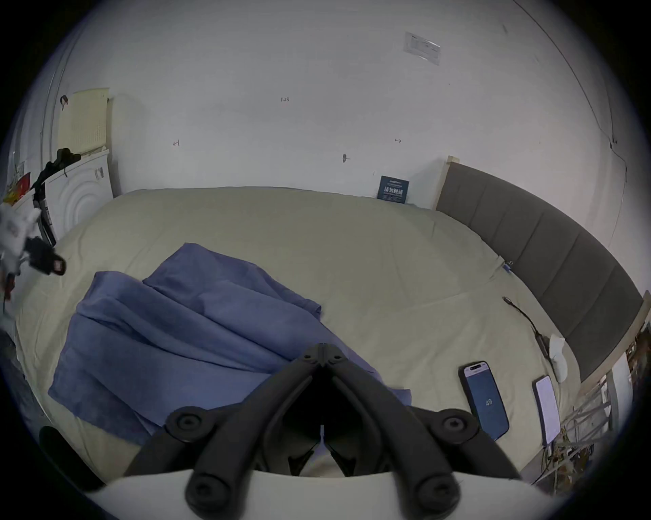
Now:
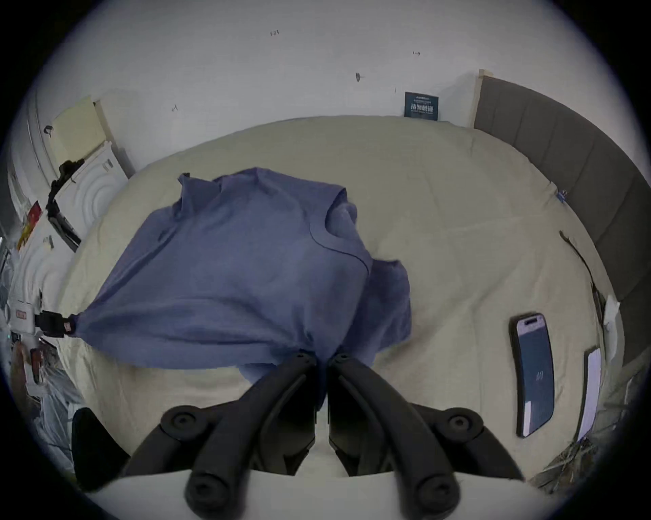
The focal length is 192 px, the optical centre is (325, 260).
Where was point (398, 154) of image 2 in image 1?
[373, 242]
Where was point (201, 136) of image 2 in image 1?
[193, 179]
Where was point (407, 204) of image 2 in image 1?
[380, 289]
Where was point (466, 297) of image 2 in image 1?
[424, 355]
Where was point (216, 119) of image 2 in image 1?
[211, 168]
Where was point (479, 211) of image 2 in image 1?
[434, 292]
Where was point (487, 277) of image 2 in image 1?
[439, 340]
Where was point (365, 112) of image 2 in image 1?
[344, 191]
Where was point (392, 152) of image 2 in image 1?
[369, 239]
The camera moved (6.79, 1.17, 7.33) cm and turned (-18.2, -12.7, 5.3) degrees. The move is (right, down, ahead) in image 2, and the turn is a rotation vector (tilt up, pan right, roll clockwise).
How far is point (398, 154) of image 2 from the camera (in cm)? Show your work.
In image 1: (373, 242)
Lens distortion: too large to triangulate
Depth by eye ≈ 36.2 cm
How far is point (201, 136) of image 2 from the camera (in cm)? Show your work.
In image 1: (193, 179)
Lens distortion: too large to triangulate
Depth by eye ≈ 78.5 cm
